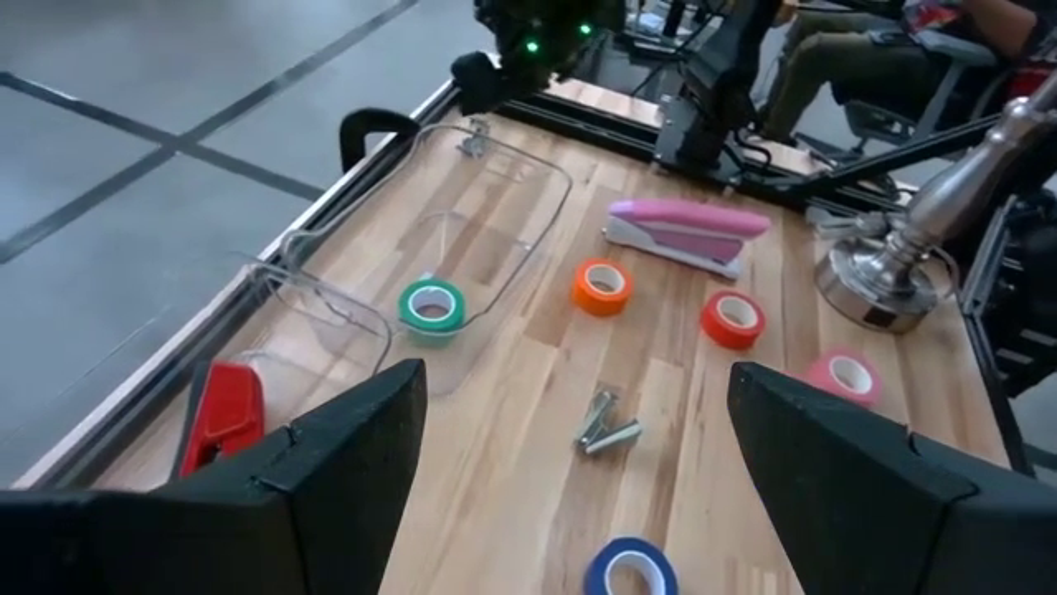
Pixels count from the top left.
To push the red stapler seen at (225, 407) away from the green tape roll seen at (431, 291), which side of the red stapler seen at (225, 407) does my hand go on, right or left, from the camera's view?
right
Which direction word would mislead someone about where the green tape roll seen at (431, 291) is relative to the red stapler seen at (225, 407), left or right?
left
